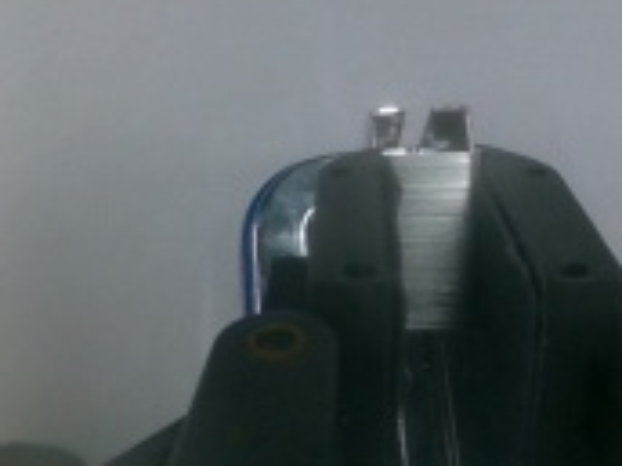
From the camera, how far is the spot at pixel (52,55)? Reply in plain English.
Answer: Estimated at 163 millimetres.
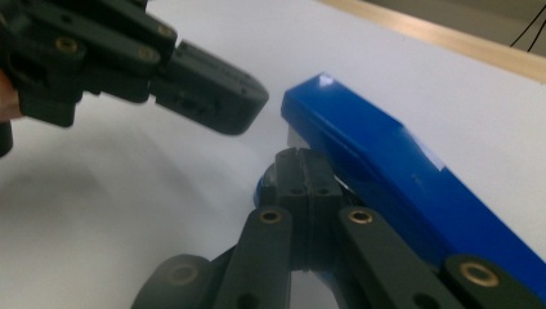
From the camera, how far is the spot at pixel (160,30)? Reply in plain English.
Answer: Estimated at 105 millimetres.
